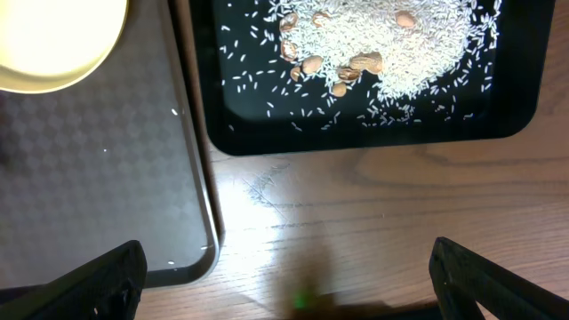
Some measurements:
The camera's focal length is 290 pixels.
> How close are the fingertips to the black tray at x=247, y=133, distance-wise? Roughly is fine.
about 19 cm
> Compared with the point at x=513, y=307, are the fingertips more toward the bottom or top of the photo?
top
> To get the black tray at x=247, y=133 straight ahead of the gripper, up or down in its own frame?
down
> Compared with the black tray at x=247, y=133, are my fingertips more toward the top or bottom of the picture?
bottom
